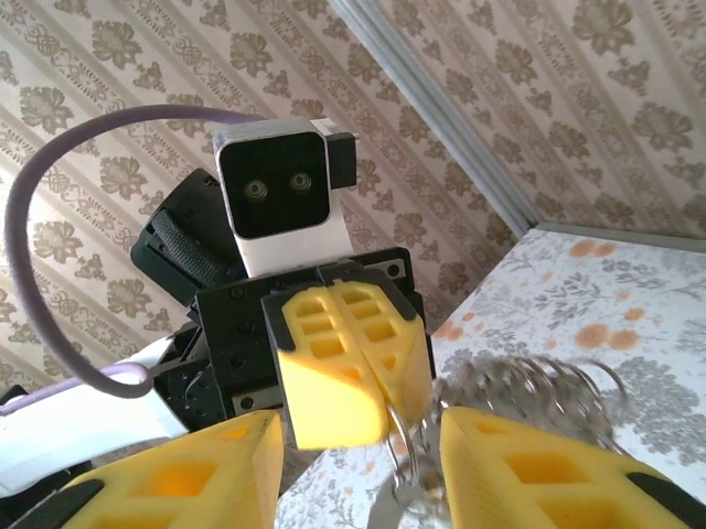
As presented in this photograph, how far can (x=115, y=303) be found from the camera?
70.1cm

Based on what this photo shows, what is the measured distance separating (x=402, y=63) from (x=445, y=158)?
185 mm

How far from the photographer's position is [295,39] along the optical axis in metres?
0.70

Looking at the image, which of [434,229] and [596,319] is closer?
[596,319]

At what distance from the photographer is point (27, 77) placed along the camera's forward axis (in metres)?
0.61

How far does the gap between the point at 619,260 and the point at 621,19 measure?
317 millimetres

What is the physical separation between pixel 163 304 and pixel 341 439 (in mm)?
672

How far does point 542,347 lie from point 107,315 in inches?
26.47

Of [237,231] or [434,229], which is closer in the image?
[237,231]

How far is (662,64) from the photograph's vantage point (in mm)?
415

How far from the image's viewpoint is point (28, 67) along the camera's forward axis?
0.61 meters

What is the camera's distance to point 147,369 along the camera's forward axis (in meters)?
0.30

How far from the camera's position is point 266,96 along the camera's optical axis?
70.9 cm

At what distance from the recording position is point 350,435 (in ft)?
0.42

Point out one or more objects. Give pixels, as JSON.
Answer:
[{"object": "purple cable", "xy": [18, 243]}, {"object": "thin metal keyring", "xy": [405, 438]}]

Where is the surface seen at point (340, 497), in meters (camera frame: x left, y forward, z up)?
(0.024, 0.656, -0.358)

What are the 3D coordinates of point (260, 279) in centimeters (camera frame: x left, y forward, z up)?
(4.0, 18.3, -0.6)

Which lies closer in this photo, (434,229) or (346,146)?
(346,146)
